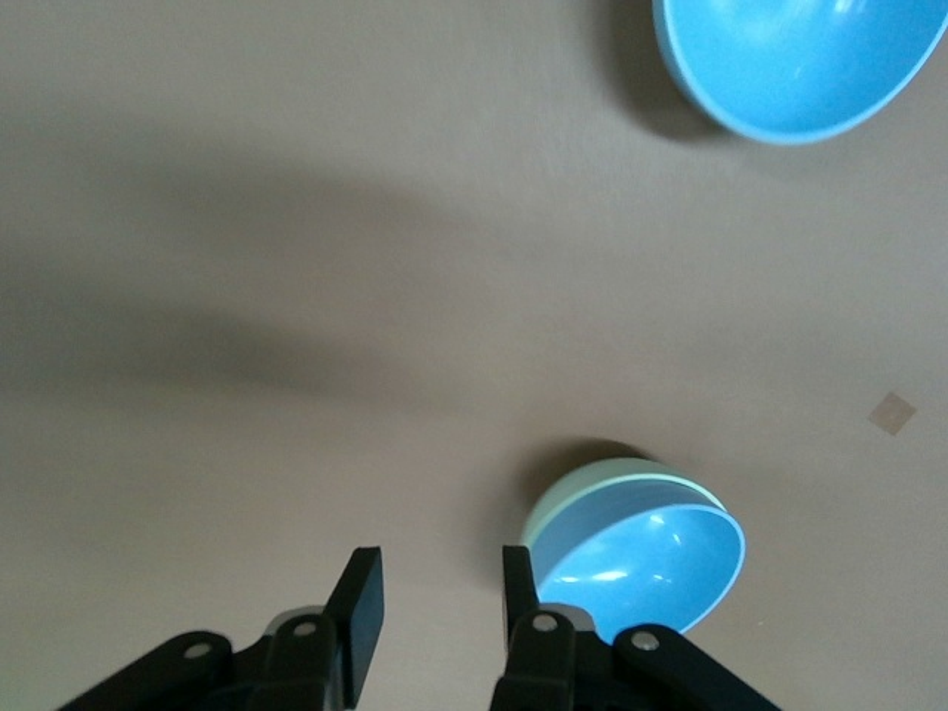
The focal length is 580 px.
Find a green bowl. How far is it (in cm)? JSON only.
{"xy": [585, 486], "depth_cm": 31.8}
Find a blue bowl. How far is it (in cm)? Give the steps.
Location: (645, 553)
Endpoints: (543, 497), (720, 602)
Apparent size = √((720 - 543)² + (602 - 497)²) = 206 px
Actual size ≈ 12.4 cm
Distance from the camera = focal length × actual size / apparent size = 580 × 12.4 / 206 = 34.9 cm
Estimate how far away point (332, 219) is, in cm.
30.4
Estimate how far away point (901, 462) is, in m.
0.405
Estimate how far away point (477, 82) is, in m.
0.287
